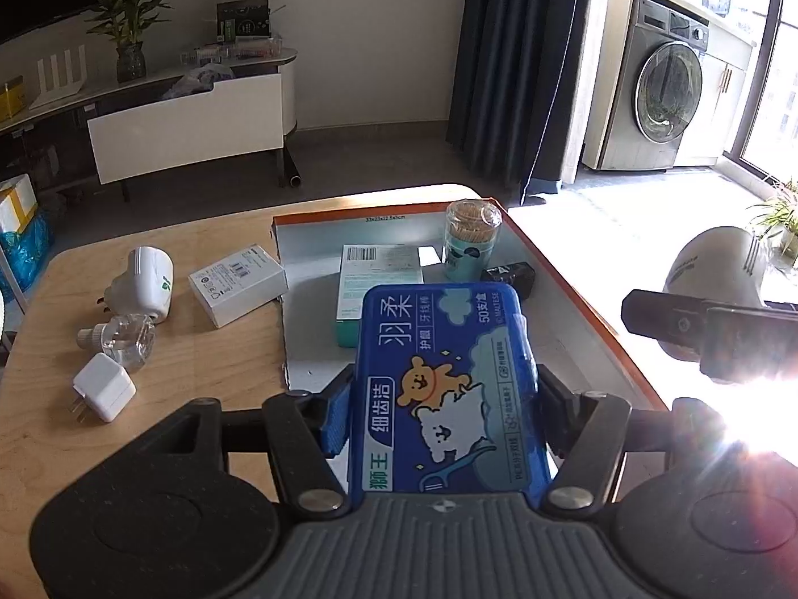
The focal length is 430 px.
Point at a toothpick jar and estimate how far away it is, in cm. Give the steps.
Position in the image: (469, 234)
Endpoints: (444, 237), (495, 242)
Size in the image = √((495 - 444)² + (242 - 237)²) = 51 px
Real size ≈ 4.5 cm
Depth = focal length · real size / size in the image = 430 · 4.5 / 51 = 37.9 cm
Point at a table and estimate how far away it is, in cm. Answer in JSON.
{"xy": [165, 354], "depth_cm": 28.2}
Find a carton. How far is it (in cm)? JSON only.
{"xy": [381, 268], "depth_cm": 34.5}
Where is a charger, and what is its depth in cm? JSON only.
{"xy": [104, 395], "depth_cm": 21.2}
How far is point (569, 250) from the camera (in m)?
1.21
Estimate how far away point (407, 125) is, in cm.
171.5
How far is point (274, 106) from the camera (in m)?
1.05
